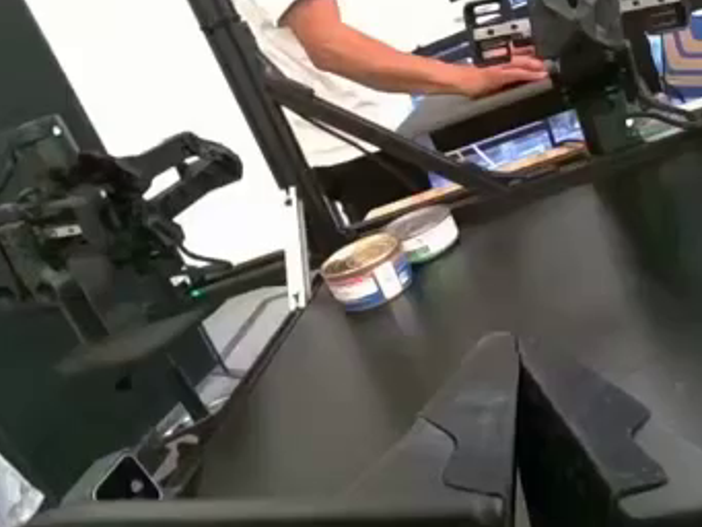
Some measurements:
I'm trying to figure out if the spot at (299, 519) or the spot at (252, 383) is closer to the camera. Which?
=> In the comparison between the spot at (299, 519) and the spot at (252, 383), the closer to the camera is the spot at (299, 519).
Distance of the spot at (56, 200) relative to the spot at (425, 320)? [inches] Round it.
=> The distance separating the spot at (425, 320) and the spot at (56, 200) is roughly 17 inches.
Estimate the distance between the camera and the spot at (272, 297). [inches] Round it.
=> The picture puts the spot at (272, 297) at a depth of 32 inches.
